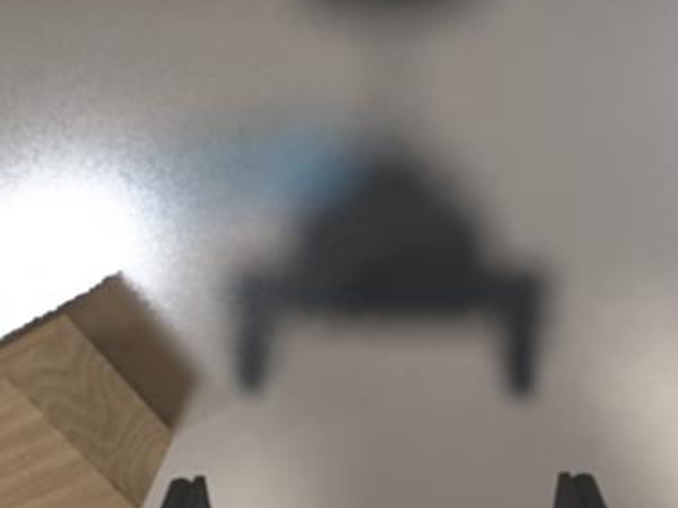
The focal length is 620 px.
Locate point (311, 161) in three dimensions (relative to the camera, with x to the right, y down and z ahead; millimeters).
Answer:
(-6, -20, 131)

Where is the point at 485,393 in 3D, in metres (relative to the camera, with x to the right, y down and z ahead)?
(0.037, 0.035, 0.152)

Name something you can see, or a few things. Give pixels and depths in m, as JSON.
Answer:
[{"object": "block", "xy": [33, 449], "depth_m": 0.136}]

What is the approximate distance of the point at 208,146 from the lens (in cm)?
13.1

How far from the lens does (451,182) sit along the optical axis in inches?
5.13

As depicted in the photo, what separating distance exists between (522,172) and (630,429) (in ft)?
0.253

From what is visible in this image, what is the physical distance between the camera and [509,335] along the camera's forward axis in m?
0.145

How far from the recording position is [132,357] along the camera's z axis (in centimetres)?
15.5

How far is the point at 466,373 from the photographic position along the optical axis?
0.493 feet

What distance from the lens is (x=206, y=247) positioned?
0.141 metres

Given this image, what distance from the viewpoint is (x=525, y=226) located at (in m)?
0.133

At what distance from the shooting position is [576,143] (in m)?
0.125

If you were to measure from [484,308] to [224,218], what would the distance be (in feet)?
0.206

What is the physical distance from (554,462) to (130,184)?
0.127 meters
